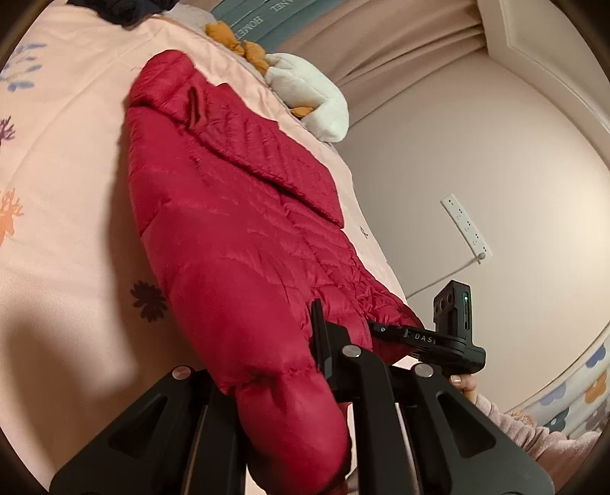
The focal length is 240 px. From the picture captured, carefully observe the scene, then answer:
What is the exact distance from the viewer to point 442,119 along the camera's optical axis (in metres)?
1.248

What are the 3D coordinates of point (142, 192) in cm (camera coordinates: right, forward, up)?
(-9.5, 11.4, 3.3)

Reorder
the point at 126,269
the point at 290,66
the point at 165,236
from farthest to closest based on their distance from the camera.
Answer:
the point at 290,66 > the point at 126,269 > the point at 165,236

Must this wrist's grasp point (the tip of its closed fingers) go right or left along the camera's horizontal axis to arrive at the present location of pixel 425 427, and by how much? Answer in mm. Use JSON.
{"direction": "right", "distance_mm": 36}

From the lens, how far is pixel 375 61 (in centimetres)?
122.7

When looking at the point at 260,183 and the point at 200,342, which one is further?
the point at 260,183

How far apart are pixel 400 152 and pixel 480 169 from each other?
56.9 centimetres

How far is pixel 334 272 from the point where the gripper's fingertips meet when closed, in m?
0.172

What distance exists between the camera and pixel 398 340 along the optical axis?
23.2 centimetres

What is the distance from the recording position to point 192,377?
6.6 centimetres

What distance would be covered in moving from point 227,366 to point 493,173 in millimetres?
1555

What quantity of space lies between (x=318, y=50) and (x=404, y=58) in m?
0.658

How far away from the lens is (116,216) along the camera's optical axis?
134 millimetres

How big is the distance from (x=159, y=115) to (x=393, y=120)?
174.7 centimetres

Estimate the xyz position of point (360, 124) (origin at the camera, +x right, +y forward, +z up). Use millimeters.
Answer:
(463, 1659, 989)

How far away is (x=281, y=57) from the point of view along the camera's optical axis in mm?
746

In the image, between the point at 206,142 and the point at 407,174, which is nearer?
the point at 206,142

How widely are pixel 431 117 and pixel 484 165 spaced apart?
0.537 meters

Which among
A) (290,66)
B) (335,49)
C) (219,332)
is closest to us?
(219,332)

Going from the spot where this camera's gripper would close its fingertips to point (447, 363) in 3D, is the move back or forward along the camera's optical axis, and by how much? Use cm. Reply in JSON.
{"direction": "forward", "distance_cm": 7.2}

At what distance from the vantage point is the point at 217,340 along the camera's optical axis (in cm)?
6.6

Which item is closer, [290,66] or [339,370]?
[339,370]

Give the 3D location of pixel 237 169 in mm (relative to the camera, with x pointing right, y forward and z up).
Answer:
(-75, 256, 91)

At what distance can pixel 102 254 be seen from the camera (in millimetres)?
113

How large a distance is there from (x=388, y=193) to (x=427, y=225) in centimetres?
33.3

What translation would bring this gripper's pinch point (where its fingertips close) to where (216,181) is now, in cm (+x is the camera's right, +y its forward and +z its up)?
(-8.4, 8.4, 10.0)

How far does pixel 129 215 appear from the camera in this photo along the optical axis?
0.476 ft
